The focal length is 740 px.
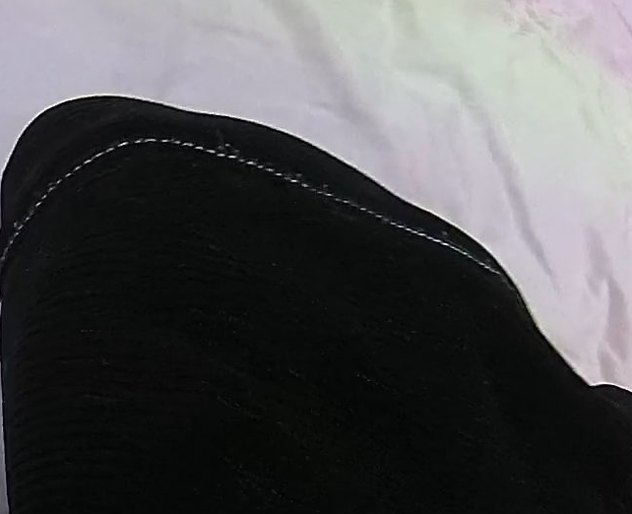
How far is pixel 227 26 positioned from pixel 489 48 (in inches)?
11.77

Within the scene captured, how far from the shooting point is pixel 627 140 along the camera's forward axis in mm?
695

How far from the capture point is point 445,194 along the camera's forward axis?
404 millimetres

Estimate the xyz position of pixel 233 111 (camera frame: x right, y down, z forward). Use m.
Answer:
(-0.032, -0.059, 0.294)

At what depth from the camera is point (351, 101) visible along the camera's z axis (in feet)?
1.212

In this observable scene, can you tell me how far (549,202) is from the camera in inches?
20.07

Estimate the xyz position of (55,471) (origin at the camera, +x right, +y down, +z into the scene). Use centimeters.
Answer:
(-4.6, 3.8, 12.1)

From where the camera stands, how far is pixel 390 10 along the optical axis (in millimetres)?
463

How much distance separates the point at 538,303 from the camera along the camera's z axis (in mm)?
441

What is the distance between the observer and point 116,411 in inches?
5.09

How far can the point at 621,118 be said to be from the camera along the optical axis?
712 millimetres

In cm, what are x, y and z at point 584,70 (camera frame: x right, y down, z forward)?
(27.3, -19.2, 68.8)

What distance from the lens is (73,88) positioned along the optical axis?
236 mm
